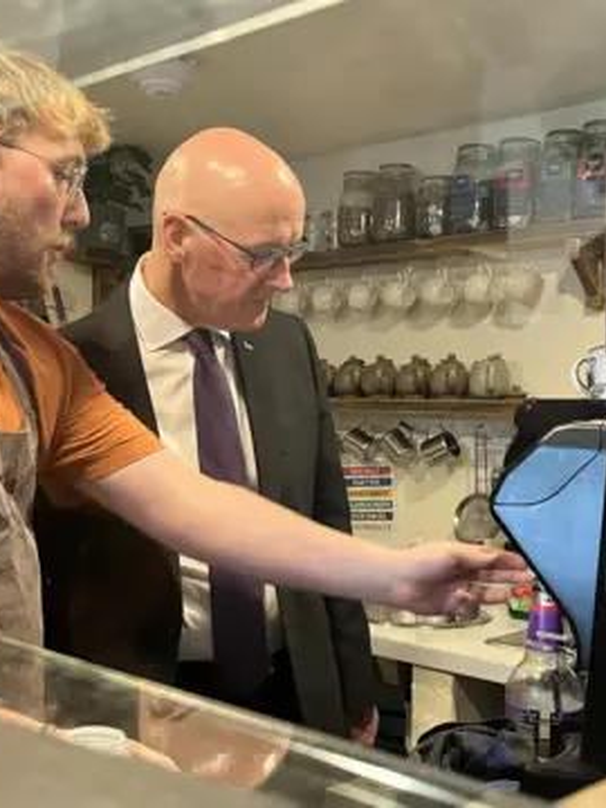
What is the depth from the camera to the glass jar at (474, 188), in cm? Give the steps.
Opposite edges: (471, 142), (470, 232)
Real span across the view: about 10.5 cm
Span in pixels = sqrt((471 - 470)^2 + (232 - 142)^2) = 90 px
Focal length: about 1150 px
Depth = focal length * real span / span in pixels = 1150 * 10.5 / 90 = 134.2 cm
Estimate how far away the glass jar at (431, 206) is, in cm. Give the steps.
Opposite edges: (433, 175), (432, 237)
Real span across the view: about 8.3 cm
Span in pixels = sqrt((433 - 432)^2 + (237 - 175)^2) = 62 px
Depth = focal length * real span / span in pixels = 1150 * 8.3 / 62 = 154.0 cm
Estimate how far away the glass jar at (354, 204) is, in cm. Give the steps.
Opposite edges: (358, 169), (352, 245)
Real span across the view: about 9.9 cm
Span in pixels = sqrt((358 - 352)^2 + (245 - 169)^2) = 76 px
Depth = focal length * real span / span in pixels = 1150 * 9.9 / 76 = 149.8 cm
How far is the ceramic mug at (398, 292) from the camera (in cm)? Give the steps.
Opposite edges: (404, 268), (404, 313)
Real span across the view: about 8.7 cm
Span in pixels = 313 - 268 = 45 px
Depth = focal length * real span / span in pixels = 1150 * 8.7 / 45 = 222.3 cm
